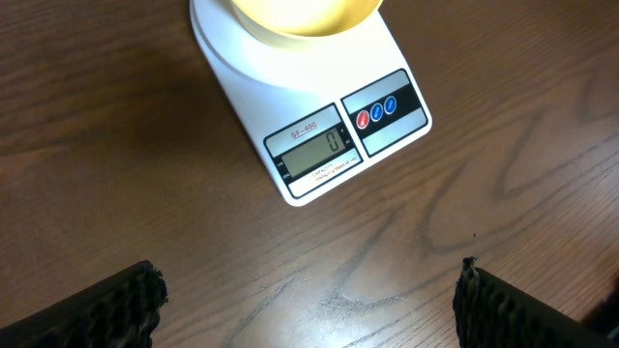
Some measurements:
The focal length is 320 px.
Prompt: Guess how far the surface at [508, 98] is from the lens.
[A] 0.682 m
[B] 0.321 m
Response: B

Prompt: The surface at [423, 217] — depth?
[A] 0.289 m
[B] 0.186 m
Response: A

Prompt: How far back from the lens is the surface at [486, 221]?
[A] 0.302 m
[B] 0.079 m
[C] 0.155 m
[D] 0.041 m
Response: A

Prompt: distance from camera to the surface at [456, 204]?
[A] 0.186 m
[B] 0.297 m
Response: B

Prompt: By what amount is the surface at [430, 150] deeper than the surface at [467, 306]?
[A] 0.203 m
[B] 0.098 m
Response: A

